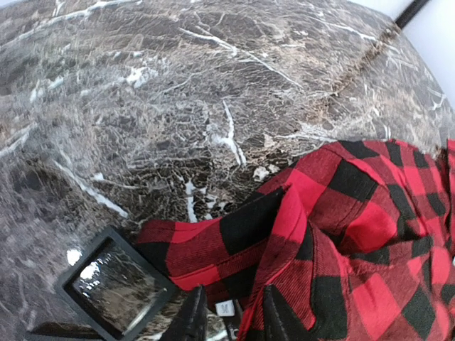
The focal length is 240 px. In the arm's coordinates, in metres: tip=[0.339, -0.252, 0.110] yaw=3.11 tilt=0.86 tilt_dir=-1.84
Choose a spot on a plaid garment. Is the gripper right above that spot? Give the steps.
Plaid garment: at (348, 232)
Where the gripper would land: (208, 289)
Gap right in the image ≈ 0.124 m
Gap up in the image ≈ 0.036 m
Image right, in the arm's axes = (cos(yaw), sin(yaw)) = (cos(3.11), sin(3.11)) = (-1.000, 0.032)
Image up, in the arm's axes = (-sin(yaw), cos(yaw)) = (-0.032, -1.000)
Move = gap right × image right + gap up × image up = 0.124 × (-1.000, 0.032) + 0.036 × (-0.032, -1.000) = (-0.125, -0.032) m
New position = tip + move = (0.339, -0.252) + (-0.125, -0.032) = (0.214, -0.284) m
Length of the move = √((-0.125)² + (-0.032)²) = 0.129 m
Lined up (within 0.02 m)? 0.129 ≥ 0.02, so no
